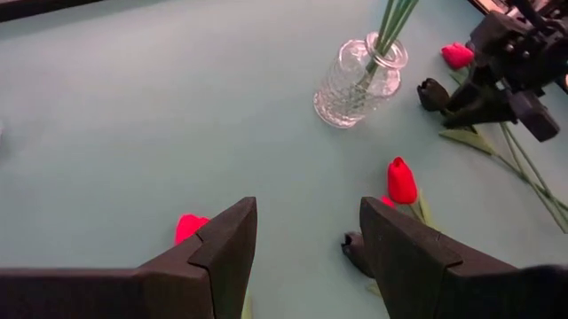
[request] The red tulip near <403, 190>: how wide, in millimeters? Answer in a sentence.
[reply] In reality, the red tulip near <403, 190> is 26 millimeters wide.
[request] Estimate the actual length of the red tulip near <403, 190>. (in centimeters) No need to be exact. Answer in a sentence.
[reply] The physical length of the red tulip near <403, 190> comes to roughly 5 centimeters.
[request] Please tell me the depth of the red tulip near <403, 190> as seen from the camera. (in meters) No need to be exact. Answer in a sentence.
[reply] The red tulip near <403, 190> has a depth from the camera of 0.30 meters.
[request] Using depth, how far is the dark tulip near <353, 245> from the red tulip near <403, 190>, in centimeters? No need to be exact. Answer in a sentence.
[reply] The dark tulip near <353, 245> and the red tulip near <403, 190> are 9 centimeters apart.
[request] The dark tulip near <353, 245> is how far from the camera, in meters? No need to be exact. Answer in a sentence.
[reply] The distance from the camera to the dark tulip near <353, 245> is 0.26 meters.
